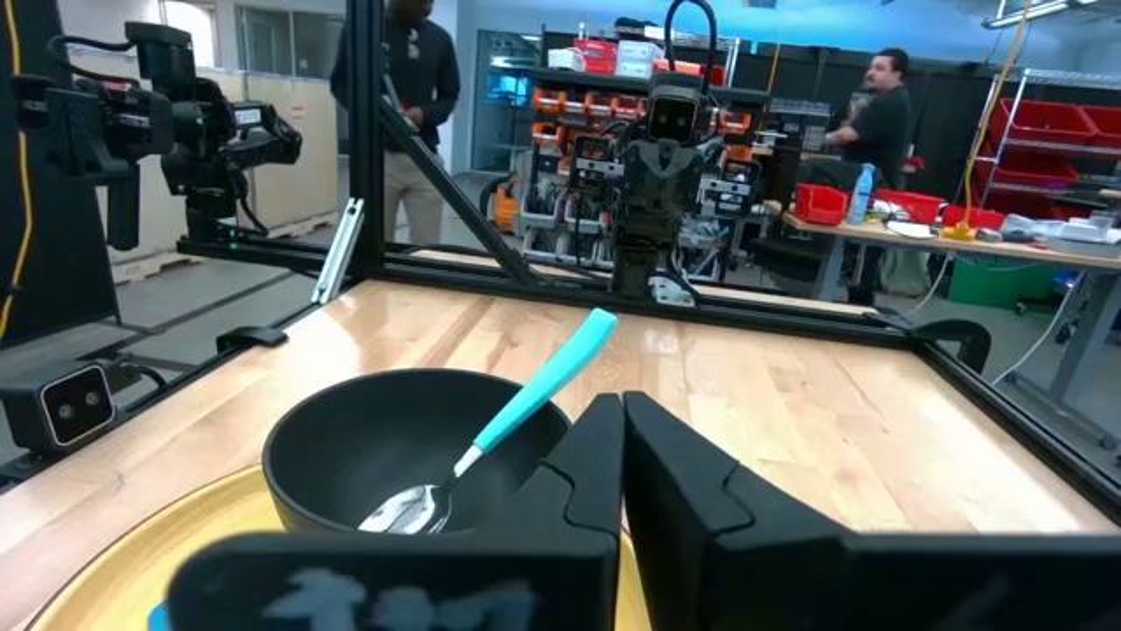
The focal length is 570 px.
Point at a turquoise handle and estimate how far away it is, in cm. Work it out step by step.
Position in the image: (585, 344)
Opposite edges: (485, 451), (612, 313)
Size in the image = √((612 - 485)² + (451 - 313)²) = 188 px
Actual size ≈ 10.7 cm
Distance from the camera = focal length · actual size / size in the image = 570 · 10.7 / 188 = 32.4 cm
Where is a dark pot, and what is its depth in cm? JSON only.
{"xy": [375, 437], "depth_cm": 32.7}
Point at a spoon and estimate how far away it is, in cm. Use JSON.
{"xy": [414, 510], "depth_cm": 29.4}
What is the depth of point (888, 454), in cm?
47.0
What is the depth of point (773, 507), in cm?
6.2
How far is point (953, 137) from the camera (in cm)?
377.5
